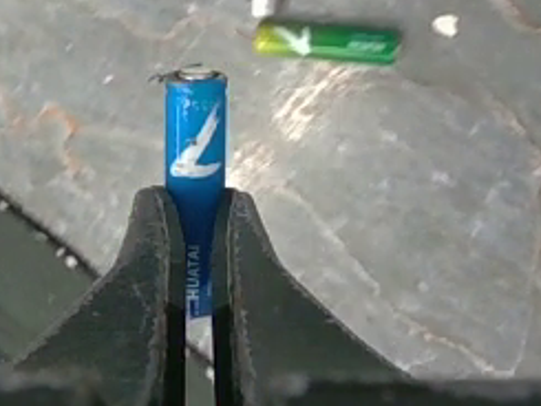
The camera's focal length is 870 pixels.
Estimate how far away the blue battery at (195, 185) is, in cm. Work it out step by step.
Actual size ≈ 4.2 cm
Edge pixels: (195, 69), (195, 316)
Size in the image = 316 - 69 = 247 px
Depth = focal length * actual size / size in the image = 870 * 4.2 / 247 = 14.8 cm
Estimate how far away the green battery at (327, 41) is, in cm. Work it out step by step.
Actual size ≈ 4.3 cm
Edge pixels: (255, 36), (398, 47)
Size in the image = sqrt((398 - 255)^2 + (47 - 36)^2) = 143 px
Depth = focal length * actual size / size in the image = 870 * 4.3 / 143 = 26.2 cm
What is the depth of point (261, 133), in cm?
28.6
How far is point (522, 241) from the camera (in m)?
0.282
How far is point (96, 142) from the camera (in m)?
0.299
